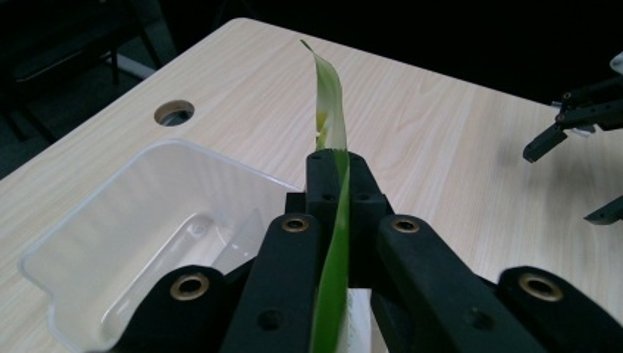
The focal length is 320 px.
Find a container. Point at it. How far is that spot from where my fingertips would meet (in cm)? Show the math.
Where the fingertips would meet: pixel (340, 182), depth ≈ 11.2 cm
Container: pixel (110, 214), depth ≈ 23.0 cm
Ahead = object depth − fingertip depth = 23.0 − 11.2 = 11.8 cm
Right of the fingertips ≈ -15.6 cm
Down from the fingertips ≈ 2.5 cm
Total distance = √(ahead² + right² + down²) = √(11.8² + (-15.6)² + 2.5²) = 19.7 cm
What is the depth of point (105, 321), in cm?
24.6
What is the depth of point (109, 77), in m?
1.486
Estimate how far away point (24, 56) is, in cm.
86.1
